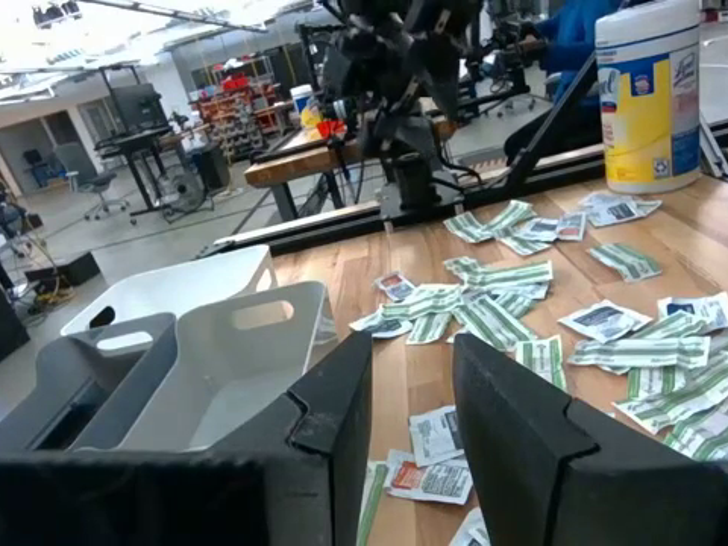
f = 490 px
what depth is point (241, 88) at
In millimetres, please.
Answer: 4940 mm.
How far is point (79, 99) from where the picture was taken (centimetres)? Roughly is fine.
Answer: 488 cm.
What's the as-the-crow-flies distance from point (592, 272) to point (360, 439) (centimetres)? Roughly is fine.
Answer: 46 cm.
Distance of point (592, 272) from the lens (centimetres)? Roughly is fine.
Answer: 48 cm.
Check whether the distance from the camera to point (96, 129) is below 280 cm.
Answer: No.
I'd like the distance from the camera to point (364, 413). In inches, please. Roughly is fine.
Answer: 3 in.
